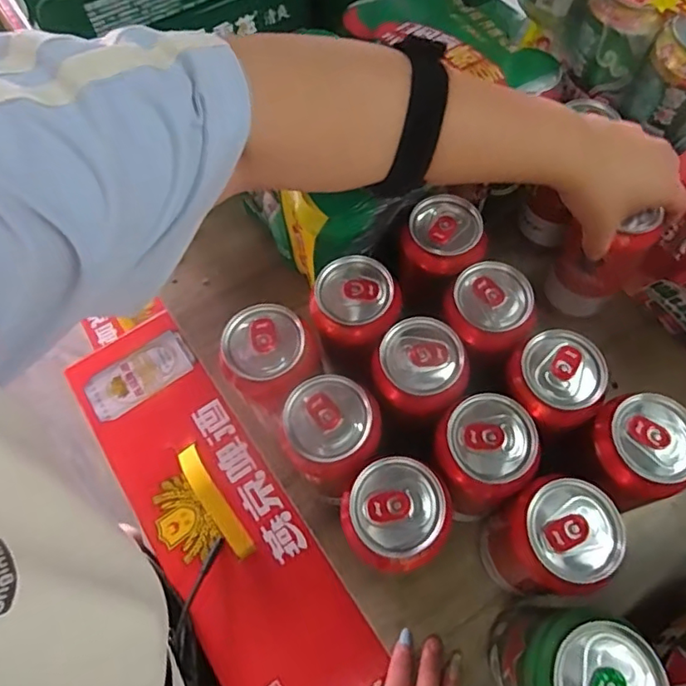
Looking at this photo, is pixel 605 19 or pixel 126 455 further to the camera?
pixel 126 455

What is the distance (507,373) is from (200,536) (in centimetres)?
31.1

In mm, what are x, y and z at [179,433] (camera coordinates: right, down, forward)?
(-152, 83, 552)

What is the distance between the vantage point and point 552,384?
34.4 cm

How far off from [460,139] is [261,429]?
1.000ft

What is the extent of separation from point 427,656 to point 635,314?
1.132 ft

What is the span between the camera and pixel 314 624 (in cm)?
47.9

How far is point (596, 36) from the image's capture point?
15.77 inches

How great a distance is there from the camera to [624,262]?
424mm

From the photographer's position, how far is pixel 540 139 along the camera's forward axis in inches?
11.78

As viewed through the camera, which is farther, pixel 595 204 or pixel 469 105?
pixel 595 204

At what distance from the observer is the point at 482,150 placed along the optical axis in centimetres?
29.4

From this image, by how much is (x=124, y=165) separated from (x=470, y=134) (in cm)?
17.4

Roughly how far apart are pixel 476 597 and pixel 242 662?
0.19m

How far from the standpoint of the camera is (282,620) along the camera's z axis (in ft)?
1.59

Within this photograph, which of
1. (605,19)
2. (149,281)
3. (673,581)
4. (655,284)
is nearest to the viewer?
(149,281)

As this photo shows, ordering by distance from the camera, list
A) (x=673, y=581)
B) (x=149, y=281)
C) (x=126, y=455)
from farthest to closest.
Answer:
(x=126, y=455), (x=673, y=581), (x=149, y=281)

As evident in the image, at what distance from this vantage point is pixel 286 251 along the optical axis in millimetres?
526

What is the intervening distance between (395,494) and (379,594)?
16.9 cm

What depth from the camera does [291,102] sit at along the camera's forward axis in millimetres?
242

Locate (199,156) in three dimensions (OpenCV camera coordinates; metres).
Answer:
(-0.059, -0.078, 0.232)

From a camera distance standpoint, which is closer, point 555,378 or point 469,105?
point 469,105

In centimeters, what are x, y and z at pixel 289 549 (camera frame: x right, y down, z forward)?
(-4.4, 17.7, 50.4)
